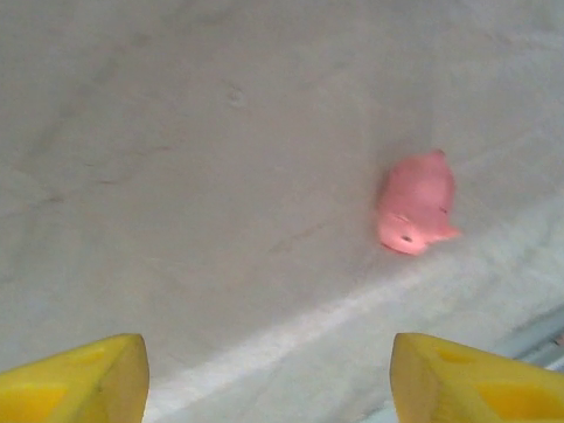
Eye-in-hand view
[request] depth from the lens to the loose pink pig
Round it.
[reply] 20 centimetres.
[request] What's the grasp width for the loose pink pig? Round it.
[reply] 3 centimetres.
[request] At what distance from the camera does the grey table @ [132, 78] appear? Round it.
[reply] 20 centimetres.
